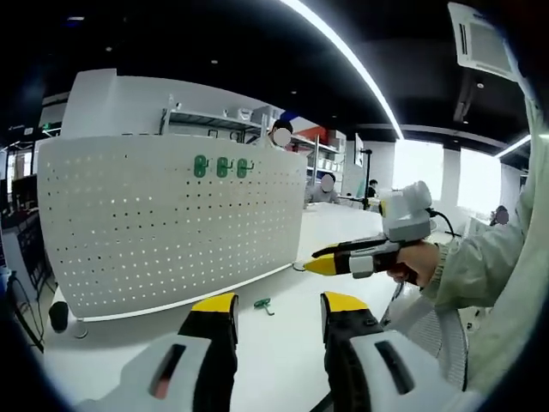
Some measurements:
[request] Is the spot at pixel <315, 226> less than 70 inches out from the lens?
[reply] Yes
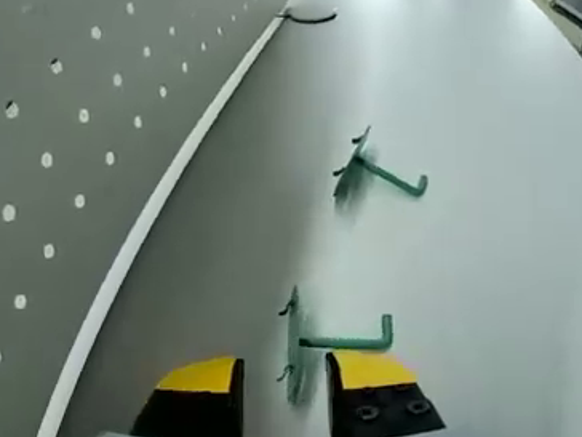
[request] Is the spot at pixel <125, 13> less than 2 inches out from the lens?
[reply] No
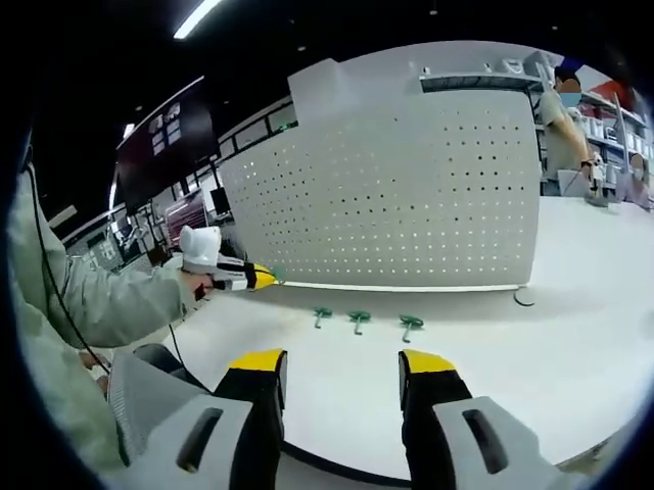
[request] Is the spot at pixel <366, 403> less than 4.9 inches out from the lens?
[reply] No
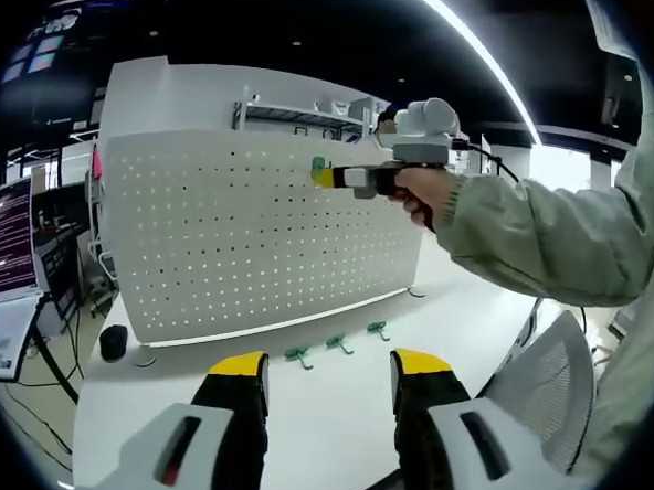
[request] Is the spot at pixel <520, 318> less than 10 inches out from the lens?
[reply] No
